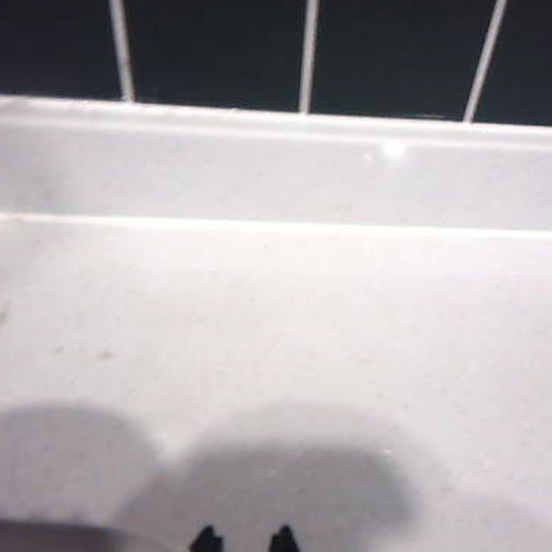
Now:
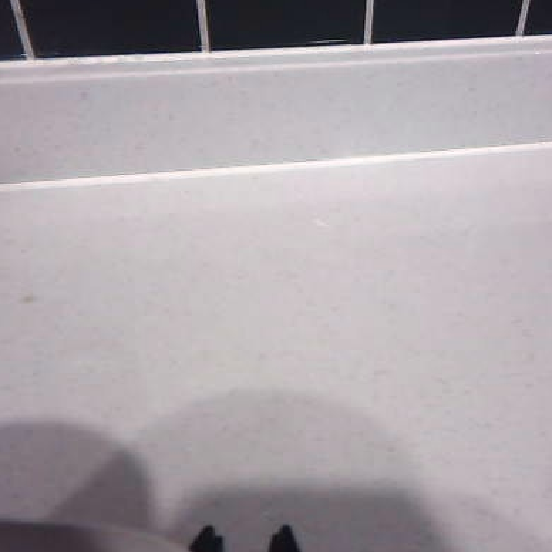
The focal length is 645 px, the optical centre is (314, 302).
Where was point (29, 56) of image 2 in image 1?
[128, 99]
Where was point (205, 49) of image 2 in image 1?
[304, 111]
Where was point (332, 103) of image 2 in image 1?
[422, 177]
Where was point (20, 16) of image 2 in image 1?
[125, 62]
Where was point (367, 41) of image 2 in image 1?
[467, 120]
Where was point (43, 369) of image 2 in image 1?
[117, 441]
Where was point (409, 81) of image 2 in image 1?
[503, 165]
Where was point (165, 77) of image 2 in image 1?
[261, 137]
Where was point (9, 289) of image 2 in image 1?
[86, 342]
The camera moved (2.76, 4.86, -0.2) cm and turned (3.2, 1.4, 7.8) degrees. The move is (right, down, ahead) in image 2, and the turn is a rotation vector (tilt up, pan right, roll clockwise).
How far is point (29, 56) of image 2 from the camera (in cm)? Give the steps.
Match in image 1: (128, 99)
Lens distortion: small
With the camera's turn undone = (128, 99) rotated by (-3.2, -1.4, -7.8) degrees = (90, 164)
Disparity in y = 164 - 56 = 108 px
Pixels from centre = 164 - 302 = -138 px
Depth = (focal length * move down - pixels from centre * move ahead) / disparity = (645 * 4.86 - (-138) * (-0.2)) / 108 = (3134.7 - 27.6) / 108 = 3107.1 / 108 = 28.8 cm
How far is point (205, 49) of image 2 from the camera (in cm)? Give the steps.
Match in image 1: (304, 111)
Lens distortion: small
With the camera's turn undone = (304, 111) rotated by (-3.2, -1.4, -7.8) degrees = (265, 153)
Disparity in y = 153 - 49 = 104 px
Pixels from centre = 153 - 302 = -149 px
Depth = (focal length * move down - pixels from centre * move ahead) / disparity = (645 * 4.86 - (-149) * (-0.2)) / 104 = (3134.7 - 29.8) / 104 = 3104.9 / 104 = 29.9 cm
